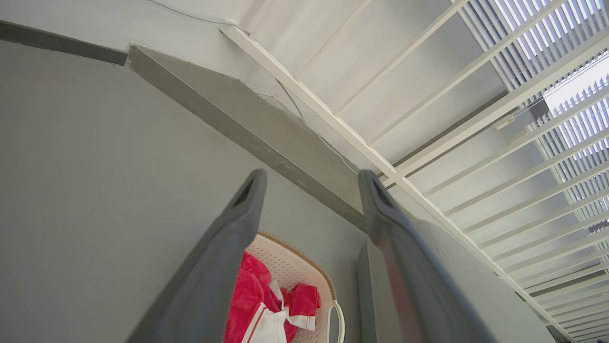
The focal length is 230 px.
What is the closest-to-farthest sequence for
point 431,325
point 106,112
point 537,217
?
point 431,325 → point 106,112 → point 537,217

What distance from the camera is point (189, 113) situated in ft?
2.355

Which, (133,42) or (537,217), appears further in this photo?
(537,217)

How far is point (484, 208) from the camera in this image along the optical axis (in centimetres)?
109.4

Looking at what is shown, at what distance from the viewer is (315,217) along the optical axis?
846 millimetres

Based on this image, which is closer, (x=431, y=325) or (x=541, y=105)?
(x=431, y=325)

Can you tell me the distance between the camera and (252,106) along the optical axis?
850 mm

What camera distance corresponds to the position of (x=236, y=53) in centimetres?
79.2

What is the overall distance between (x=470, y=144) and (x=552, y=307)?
1370 millimetres

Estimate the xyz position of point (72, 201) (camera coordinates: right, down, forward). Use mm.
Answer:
(-423, 69, 402)

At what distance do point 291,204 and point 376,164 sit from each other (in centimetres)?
39.2

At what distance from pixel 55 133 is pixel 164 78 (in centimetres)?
30.7

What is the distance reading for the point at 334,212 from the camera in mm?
945

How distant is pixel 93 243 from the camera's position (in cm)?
39.1

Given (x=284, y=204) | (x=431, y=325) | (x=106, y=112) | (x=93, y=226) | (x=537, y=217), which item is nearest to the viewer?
(x=431, y=325)

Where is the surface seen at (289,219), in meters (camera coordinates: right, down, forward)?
(-0.044, 0.182, 0.752)

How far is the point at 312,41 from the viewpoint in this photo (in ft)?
2.992

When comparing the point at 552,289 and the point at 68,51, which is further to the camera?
the point at 552,289

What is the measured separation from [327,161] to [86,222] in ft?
2.583

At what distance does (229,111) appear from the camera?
0.735 meters

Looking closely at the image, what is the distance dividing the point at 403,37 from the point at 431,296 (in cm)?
104.0

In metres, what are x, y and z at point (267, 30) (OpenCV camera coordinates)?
(-0.120, -0.445, 0.766)

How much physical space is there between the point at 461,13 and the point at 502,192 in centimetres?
80.4
